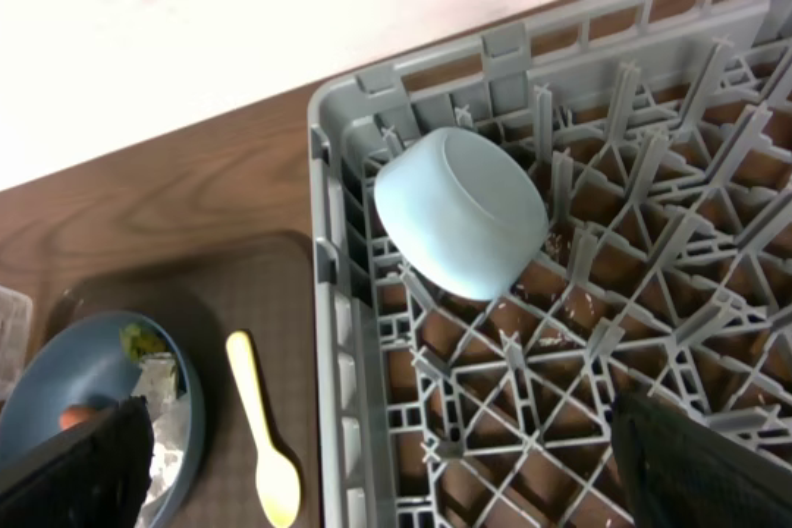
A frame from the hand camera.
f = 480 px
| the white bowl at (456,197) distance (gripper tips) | 21 cm |
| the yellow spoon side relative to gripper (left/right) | left |
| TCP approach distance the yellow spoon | 18 cm |
